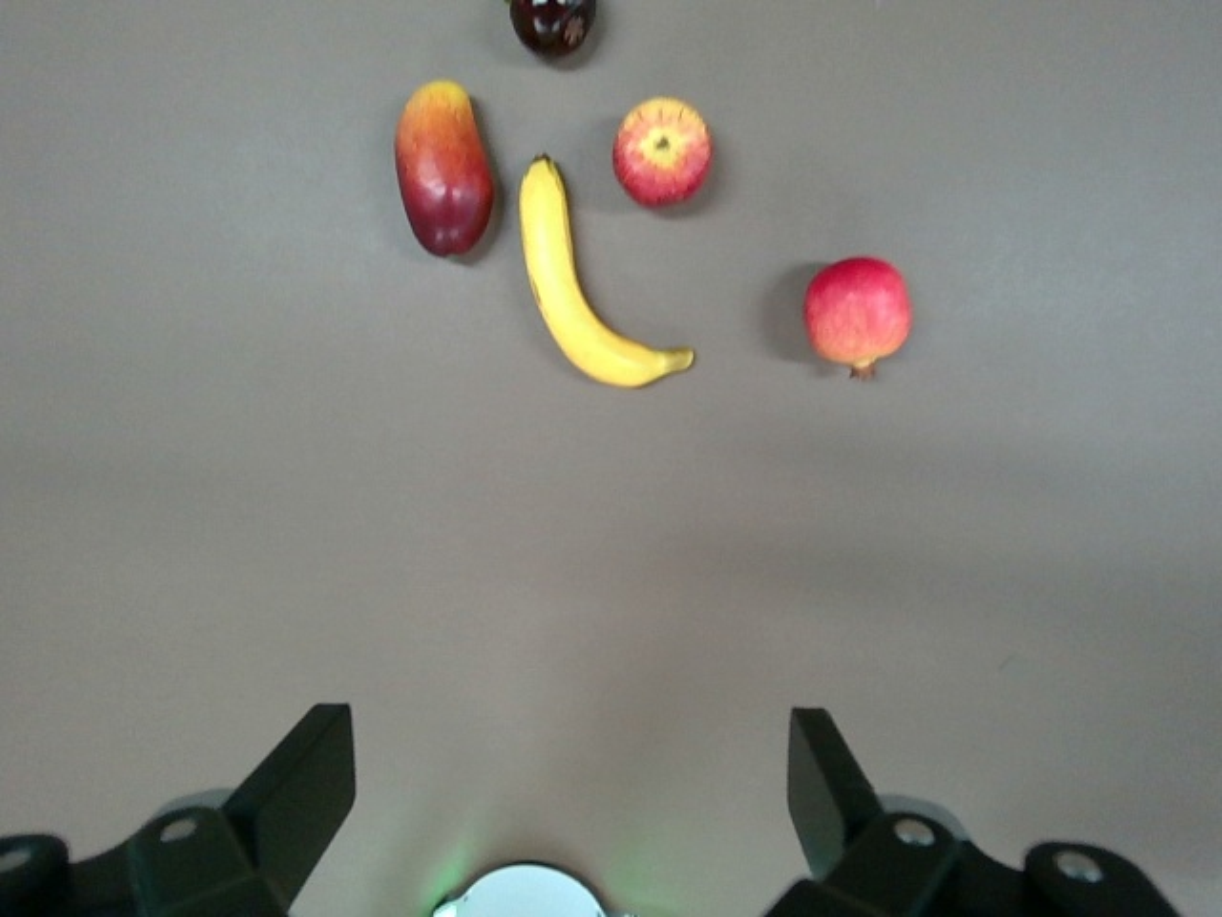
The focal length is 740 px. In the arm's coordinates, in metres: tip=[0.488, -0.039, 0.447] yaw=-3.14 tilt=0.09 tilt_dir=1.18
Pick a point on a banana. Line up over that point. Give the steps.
Banana: at (604, 354)
Going straight down, the gripper lands at: (624, 447)
Gap right in the picture ≈ -0.013 m
Gap up in the picture ≈ 0.077 m
Picture right, in the arm's axes = (cos(yaw), sin(yaw)) = (cos(-3.14), sin(-3.14)) = (-1.000, -0.002)
Picture up, in the arm's axes = (-sin(yaw), cos(yaw)) = (0.002, -1.000)
Move = gap right * picture right + gap up * picture up = -0.013 * (-1.000, -0.002) + 0.077 * (0.002, -1.000) = (0.013, -0.077) m
New position = tip + move = (0.488, -0.039) + (0.013, -0.077) = (0.501, -0.116) m
Distance to move = sqrt(0.013^2 + (-0.077)^2) = 0.078 m
Lined up before moving (within 0.02 m)? 0.078 >= 0.02, so no
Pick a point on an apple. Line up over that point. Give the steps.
Apple: at (663, 144)
Going straight down, the gripper lands at: (624, 447)
Gap right in the picture ≈ 0.031 m
Gap up in the picture ≈ 0.219 m
Picture right, in the arm's axes = (cos(yaw), sin(yaw)) = (cos(-3.14), sin(-3.14)) = (-1.000, -0.002)
Picture up, in the arm's axes = (-sin(yaw), cos(yaw)) = (0.002, -1.000)
Move = gap right * picture right + gap up * picture up = 0.031 * (-1.000, -0.002) + 0.219 * (0.002, -1.000) = (-0.031, -0.219) m
New position = tip + move = (0.488, -0.039) + (-0.031, -0.219) = (0.457, -0.258) m
Distance to move = sqrt((-0.031)^2 + (-0.219)^2) = 0.221 m
Lined up before moving (within 0.02 m)? 0.221 >= 0.02, so no
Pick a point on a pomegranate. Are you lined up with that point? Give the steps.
Pomegranate: at (860, 314)
Going straight down, the gripper lands at: (624, 447)
Gap right in the picture ≈ 0.168 m
Gap up in the picture ≈ 0.103 m
Picture right, in the arm's axes = (cos(yaw), sin(yaw)) = (cos(-3.14), sin(-3.14)) = (-1.000, -0.002)
Picture up, in the arm's axes = (-sin(yaw), cos(yaw)) = (0.002, -1.000)
Move = gap right * picture right + gap up * picture up = 0.168 * (-1.000, -0.002) + 0.103 * (0.002, -1.000) = (-0.168, -0.103) m
New position = tip + move = (0.488, -0.039) + (-0.168, -0.103) = (0.320, -0.142) m
Distance to move = sqrt((-0.168)^2 + (-0.103)^2) = 0.197 m
Lined up (within 0.02 m)? 0.197 >= 0.02, so no
